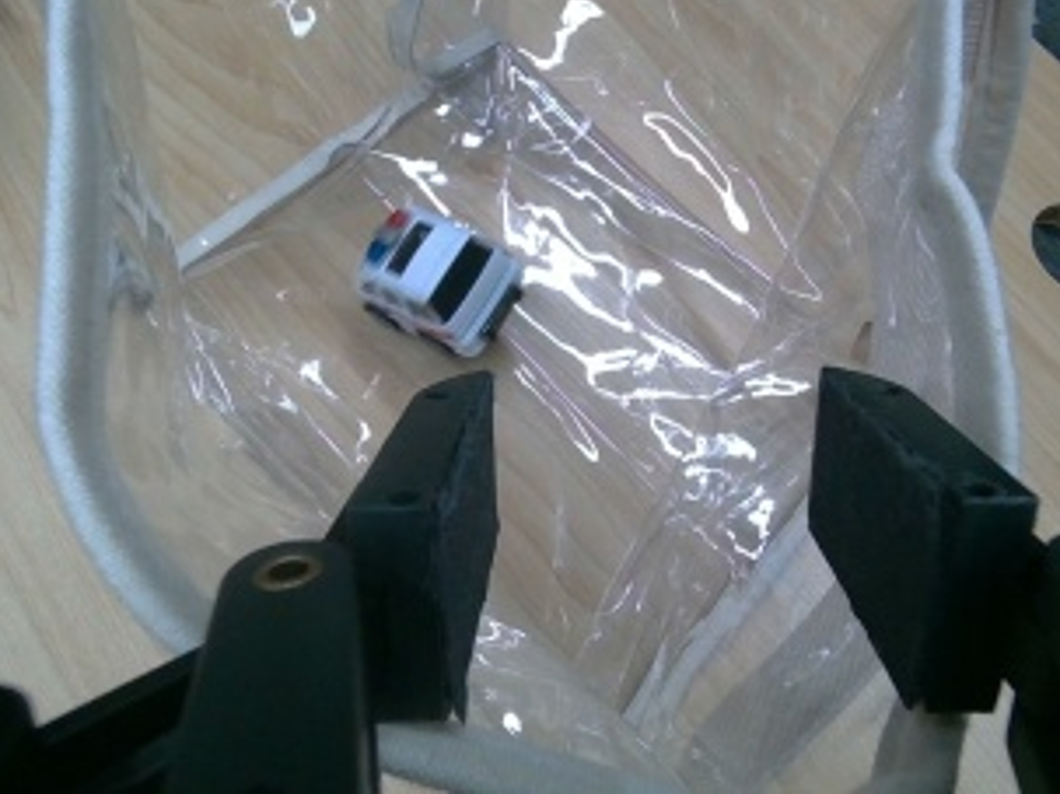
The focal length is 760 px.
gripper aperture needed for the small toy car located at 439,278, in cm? Something like 5.3cm.
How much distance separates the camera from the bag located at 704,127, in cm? Somewhere near 34.4cm.
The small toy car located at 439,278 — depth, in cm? About 26.1cm from the camera.
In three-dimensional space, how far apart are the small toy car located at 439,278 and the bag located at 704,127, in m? Best guess: 0.154m.
